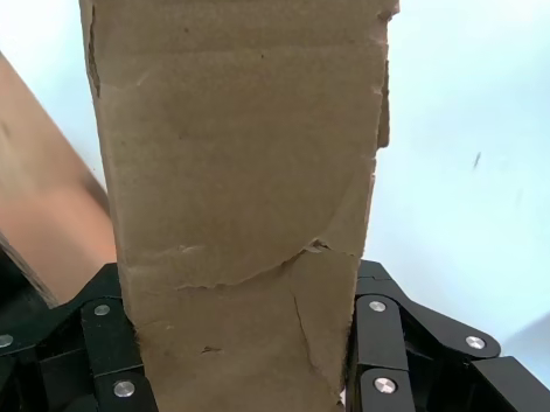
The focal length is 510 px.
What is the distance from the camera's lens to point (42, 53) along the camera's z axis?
0.484 metres

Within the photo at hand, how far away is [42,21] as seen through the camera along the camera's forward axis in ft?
1.572

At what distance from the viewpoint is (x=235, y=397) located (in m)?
0.123

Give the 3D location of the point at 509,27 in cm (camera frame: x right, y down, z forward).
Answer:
(20.6, -15.8, 49.1)

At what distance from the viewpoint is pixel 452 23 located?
1.588 ft

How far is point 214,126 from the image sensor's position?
9.8 cm

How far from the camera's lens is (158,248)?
0.106 metres

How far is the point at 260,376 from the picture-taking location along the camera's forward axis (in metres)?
0.122

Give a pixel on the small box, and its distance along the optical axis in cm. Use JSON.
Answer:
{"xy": [242, 180], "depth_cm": 10.3}

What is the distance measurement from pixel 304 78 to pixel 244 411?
0.267 ft

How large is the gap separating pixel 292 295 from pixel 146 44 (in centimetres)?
6.1

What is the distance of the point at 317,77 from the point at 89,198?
1.331ft

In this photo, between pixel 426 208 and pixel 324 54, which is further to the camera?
pixel 426 208

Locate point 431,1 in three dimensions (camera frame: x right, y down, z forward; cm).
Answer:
(13.5, -18.0, 47.9)

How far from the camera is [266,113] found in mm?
98

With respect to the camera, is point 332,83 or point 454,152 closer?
point 332,83
